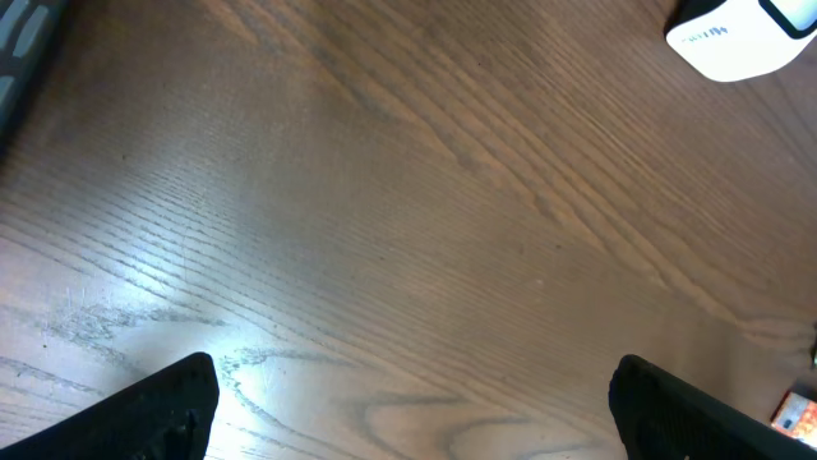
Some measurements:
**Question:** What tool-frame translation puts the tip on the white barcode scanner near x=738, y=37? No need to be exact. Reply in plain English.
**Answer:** 25 centimetres right, 7 centimetres up and 28 centimetres forward.

